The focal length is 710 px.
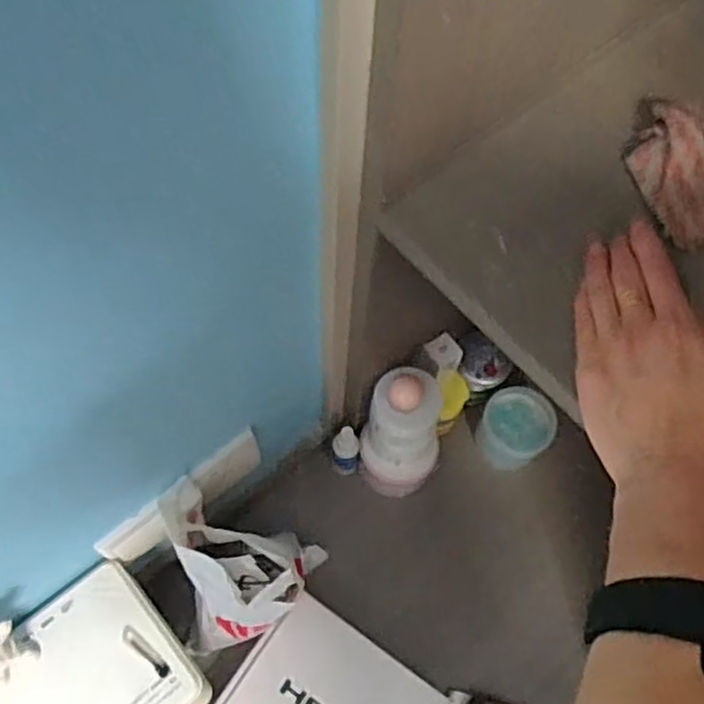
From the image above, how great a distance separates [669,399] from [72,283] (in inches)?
21.00

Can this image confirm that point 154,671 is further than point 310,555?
No

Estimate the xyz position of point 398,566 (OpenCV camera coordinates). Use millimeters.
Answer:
(54, 251, 828)

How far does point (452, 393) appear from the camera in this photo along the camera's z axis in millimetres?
803

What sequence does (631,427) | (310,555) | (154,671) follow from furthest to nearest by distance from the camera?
(310,555) > (154,671) > (631,427)

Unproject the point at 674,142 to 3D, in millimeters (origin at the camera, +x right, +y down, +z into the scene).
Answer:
(200, -129, 437)

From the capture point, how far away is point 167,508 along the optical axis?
0.63 m

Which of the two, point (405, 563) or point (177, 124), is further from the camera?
point (405, 563)

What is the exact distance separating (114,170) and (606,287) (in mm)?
460

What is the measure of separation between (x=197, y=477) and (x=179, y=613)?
16.9 cm

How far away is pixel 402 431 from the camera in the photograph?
2.350 ft

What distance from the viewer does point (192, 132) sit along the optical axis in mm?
674

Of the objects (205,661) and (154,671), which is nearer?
(154,671)

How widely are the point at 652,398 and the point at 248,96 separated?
19.41 inches

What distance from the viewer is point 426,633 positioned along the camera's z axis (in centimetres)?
80.2

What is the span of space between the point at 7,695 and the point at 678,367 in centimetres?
58.0

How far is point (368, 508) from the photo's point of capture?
0.84 m

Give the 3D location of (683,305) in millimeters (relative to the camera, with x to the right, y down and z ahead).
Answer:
(173, -24, 368)

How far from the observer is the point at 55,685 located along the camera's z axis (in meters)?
0.60

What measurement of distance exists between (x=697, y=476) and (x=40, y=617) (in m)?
0.55

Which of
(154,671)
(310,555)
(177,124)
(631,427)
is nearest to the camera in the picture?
(631,427)

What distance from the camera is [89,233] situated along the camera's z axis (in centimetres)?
66.0

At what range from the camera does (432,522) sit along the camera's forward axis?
84.0 centimetres
